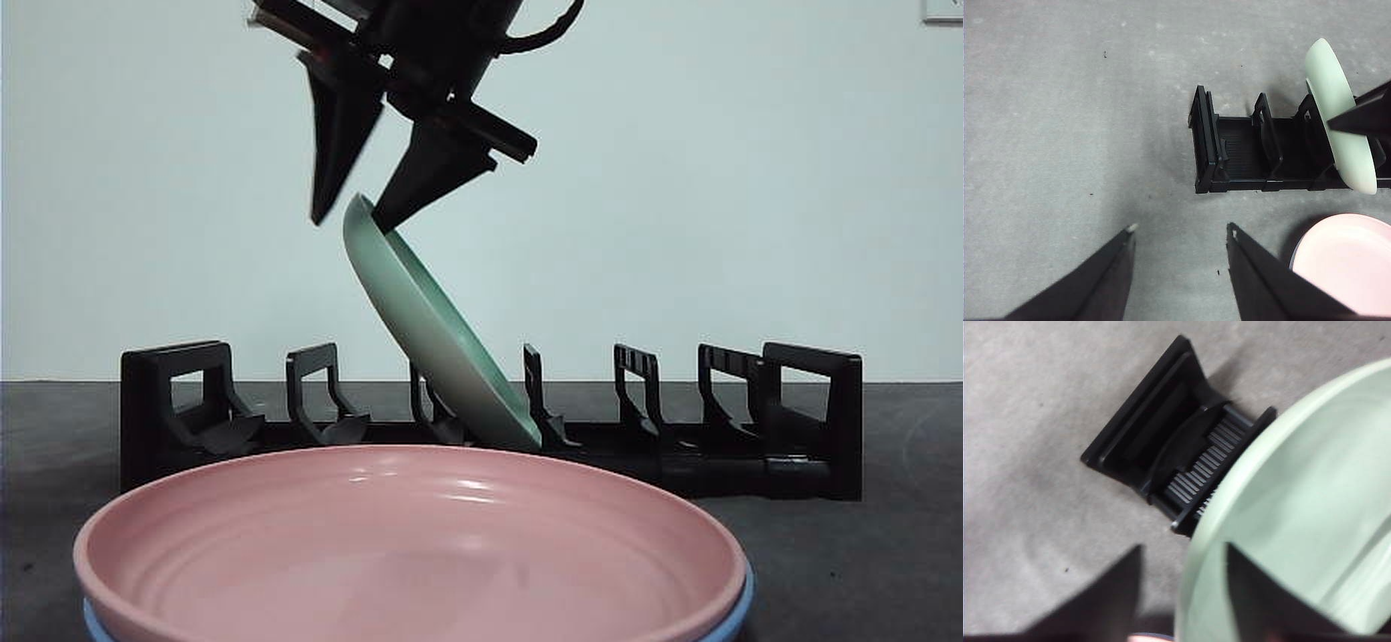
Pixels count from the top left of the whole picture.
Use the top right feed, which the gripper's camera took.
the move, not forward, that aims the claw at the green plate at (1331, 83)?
Right: 147 millimetres, up: 37 millimetres.
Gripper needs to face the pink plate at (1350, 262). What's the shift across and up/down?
Right: 211 millimetres, down: 182 millimetres.
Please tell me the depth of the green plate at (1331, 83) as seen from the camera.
Approx. 304 millimetres.
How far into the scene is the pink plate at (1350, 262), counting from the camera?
Approx. 382 millimetres.
